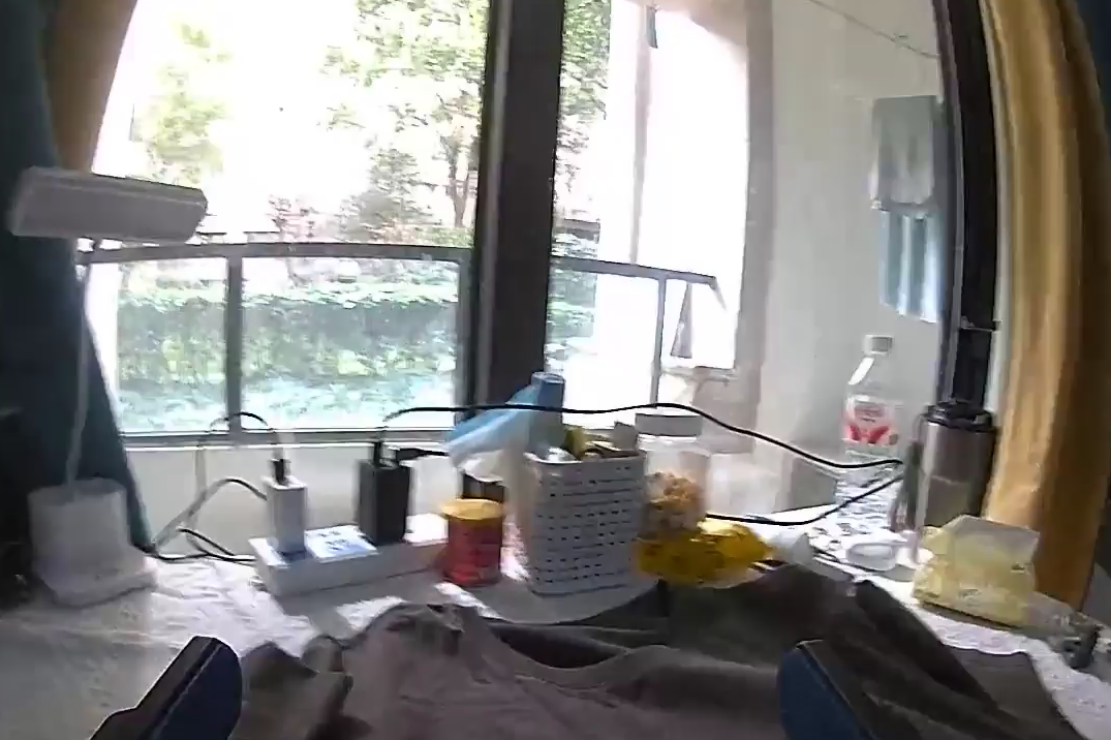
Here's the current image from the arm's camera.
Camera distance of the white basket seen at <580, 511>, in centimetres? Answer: I'd estimate 50.4 centimetres.
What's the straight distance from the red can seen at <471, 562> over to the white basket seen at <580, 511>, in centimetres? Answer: I get 9.9 centimetres.
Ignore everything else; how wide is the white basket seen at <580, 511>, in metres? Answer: Roughly 0.104 metres.
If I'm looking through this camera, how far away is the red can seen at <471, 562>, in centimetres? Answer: It's about 52.0 centimetres away.
